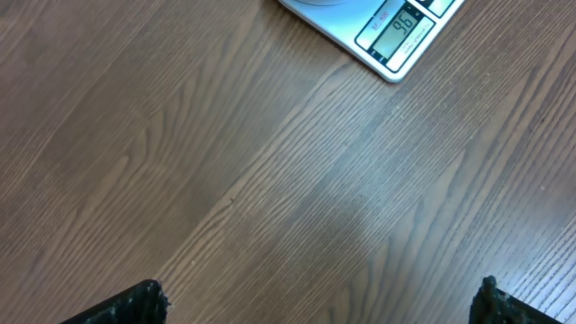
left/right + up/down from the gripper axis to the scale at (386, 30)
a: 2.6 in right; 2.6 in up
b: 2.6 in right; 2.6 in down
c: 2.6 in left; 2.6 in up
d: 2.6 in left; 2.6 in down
a
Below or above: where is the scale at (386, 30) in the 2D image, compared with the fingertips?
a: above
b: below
a
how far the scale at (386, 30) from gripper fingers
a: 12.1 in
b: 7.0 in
a
